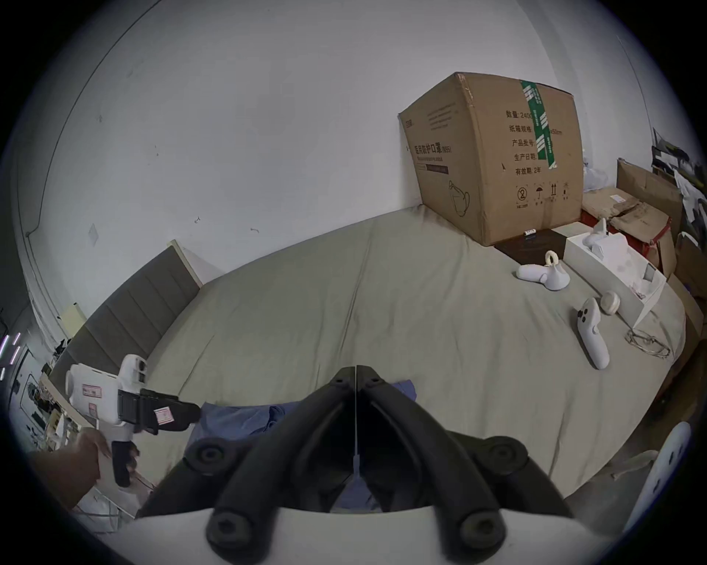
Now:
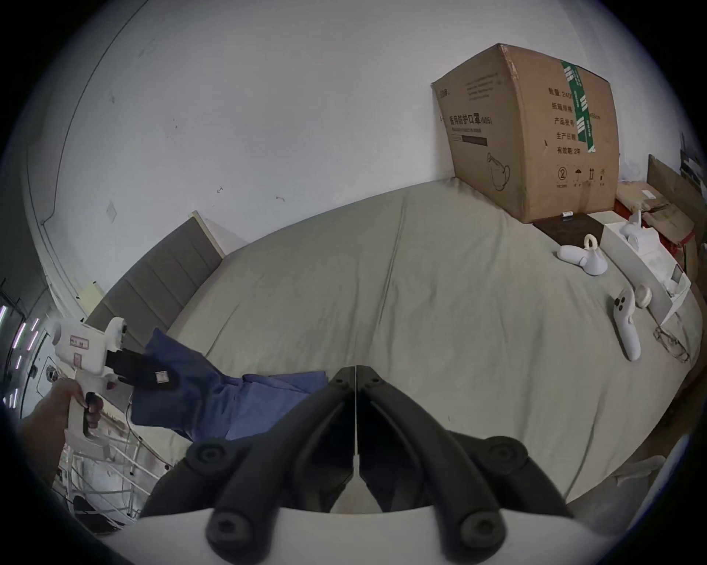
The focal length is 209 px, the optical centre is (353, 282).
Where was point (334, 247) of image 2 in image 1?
[303, 279]
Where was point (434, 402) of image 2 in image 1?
hidden
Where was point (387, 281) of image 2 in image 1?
[350, 311]
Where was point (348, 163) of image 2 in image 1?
[319, 195]
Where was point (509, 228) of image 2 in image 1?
[469, 253]
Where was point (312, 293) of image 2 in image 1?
[281, 325]
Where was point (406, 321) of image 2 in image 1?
[365, 349]
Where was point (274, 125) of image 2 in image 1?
[249, 158]
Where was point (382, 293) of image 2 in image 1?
[344, 324]
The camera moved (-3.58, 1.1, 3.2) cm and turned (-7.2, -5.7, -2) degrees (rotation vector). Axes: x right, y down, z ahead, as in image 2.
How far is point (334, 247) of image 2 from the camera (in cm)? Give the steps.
In image 1: (303, 279)
Lens distortion: small
Corrected for the turn = (303, 279) rotated by (7.2, 5.7, 2) degrees = (325, 251)
Disparity in x = 325 − 334 = -9 px, too small to triangulate
Depth ≈ 68.3 cm
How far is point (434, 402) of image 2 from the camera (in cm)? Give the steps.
In image 1: hidden, so can't triangulate
Depth ≈ 23.5 cm
